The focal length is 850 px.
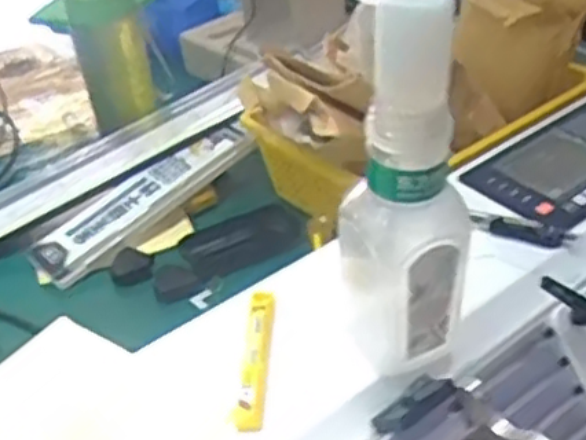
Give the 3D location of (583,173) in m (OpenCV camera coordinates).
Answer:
(0.208, -0.034, 0.595)

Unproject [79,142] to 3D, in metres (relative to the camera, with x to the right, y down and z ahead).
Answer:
(-0.245, -0.088, 1.011)

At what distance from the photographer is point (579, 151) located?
24.27 inches

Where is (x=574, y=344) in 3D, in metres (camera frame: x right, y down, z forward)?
(0.170, 0.075, 0.498)

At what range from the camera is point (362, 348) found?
0.480 metres

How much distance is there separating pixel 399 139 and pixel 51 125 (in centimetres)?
72.1

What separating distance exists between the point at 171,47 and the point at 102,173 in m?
0.317

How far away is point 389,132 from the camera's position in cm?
39.2

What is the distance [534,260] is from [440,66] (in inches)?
7.93

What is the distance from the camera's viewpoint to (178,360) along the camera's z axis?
47.4 cm

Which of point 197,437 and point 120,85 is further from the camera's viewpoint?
point 120,85

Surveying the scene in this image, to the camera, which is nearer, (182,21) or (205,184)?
(205,184)

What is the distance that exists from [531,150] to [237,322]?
26.7 cm

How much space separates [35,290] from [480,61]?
0.478 meters

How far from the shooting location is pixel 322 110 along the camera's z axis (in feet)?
2.283

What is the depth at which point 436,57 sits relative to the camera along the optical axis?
375 mm

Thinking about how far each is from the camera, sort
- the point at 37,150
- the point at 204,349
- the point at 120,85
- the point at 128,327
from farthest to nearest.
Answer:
the point at 37,150
the point at 120,85
the point at 128,327
the point at 204,349

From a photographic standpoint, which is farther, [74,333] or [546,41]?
[546,41]

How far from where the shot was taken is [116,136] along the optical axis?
90.9 cm

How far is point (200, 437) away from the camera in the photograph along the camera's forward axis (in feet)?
1.429

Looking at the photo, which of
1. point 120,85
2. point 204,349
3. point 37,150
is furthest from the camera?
point 37,150

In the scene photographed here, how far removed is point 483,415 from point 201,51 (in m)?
0.691

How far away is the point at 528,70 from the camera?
0.819 metres
